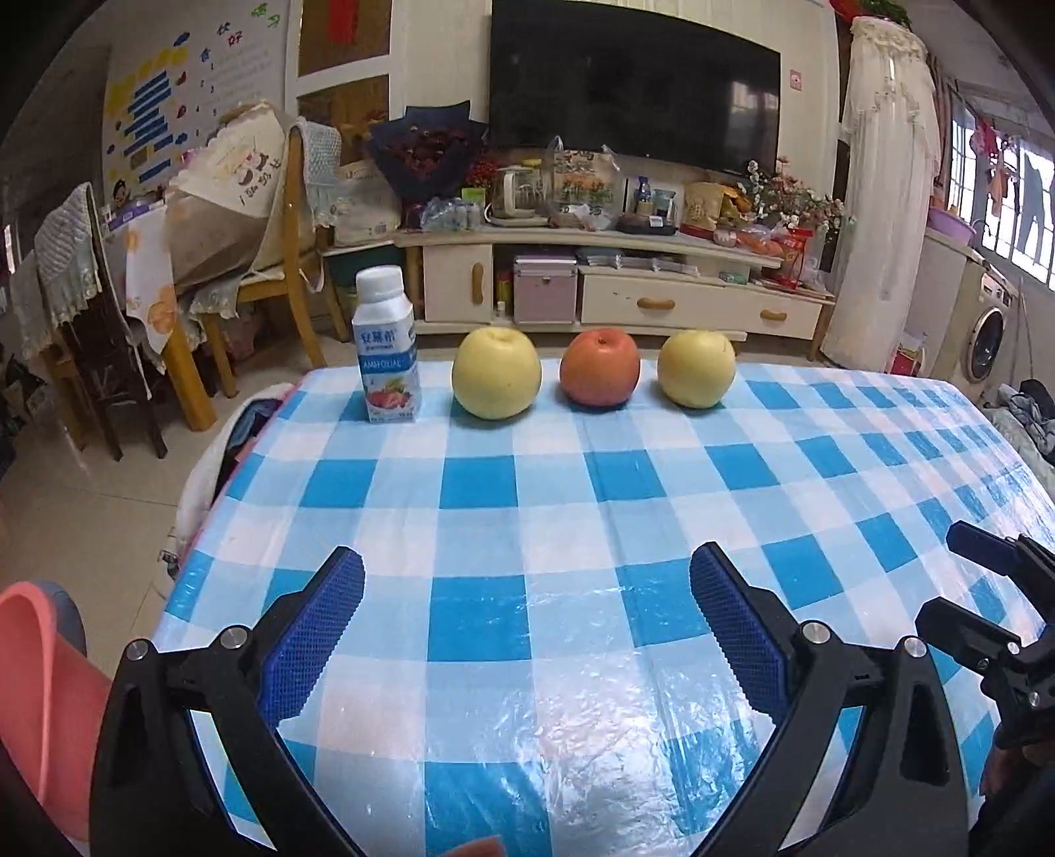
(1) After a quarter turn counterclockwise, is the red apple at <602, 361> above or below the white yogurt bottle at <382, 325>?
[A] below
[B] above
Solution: B
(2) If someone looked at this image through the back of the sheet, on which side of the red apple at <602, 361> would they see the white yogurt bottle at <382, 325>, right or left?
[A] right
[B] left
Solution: A
